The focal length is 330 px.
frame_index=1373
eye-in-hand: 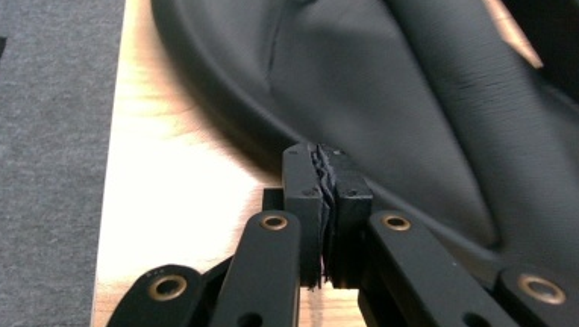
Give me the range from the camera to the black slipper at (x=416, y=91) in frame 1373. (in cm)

About 15 cm

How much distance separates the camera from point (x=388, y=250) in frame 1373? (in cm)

About 6 cm

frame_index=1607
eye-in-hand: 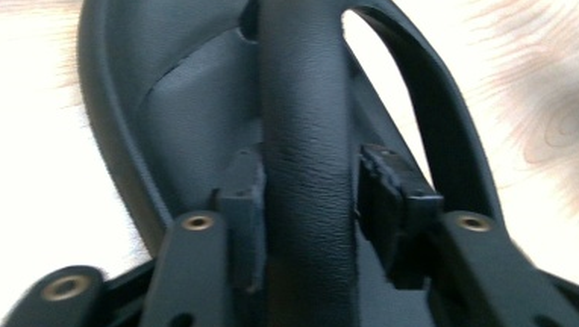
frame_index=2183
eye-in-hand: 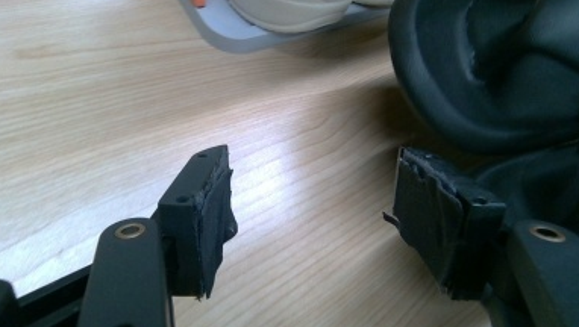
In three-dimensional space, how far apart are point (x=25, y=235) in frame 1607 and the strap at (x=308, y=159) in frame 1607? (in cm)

About 10 cm

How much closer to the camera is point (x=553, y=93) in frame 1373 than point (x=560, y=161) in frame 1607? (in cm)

5 cm

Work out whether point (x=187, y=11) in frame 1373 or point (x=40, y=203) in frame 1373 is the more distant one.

Point (x=40, y=203) in frame 1373

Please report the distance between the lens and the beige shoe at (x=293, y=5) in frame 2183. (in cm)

About 20 cm

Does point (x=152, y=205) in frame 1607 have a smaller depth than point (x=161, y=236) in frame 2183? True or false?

False

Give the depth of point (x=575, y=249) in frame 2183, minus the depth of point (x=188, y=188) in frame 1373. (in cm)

-5 cm

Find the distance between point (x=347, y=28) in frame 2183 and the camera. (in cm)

About 27 cm

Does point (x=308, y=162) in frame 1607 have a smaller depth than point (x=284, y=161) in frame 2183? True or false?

True

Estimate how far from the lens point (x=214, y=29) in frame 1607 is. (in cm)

About 14 cm

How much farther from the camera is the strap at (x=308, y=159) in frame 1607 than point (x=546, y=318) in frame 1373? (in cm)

3 cm

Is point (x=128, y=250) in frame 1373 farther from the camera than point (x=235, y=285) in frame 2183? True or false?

False

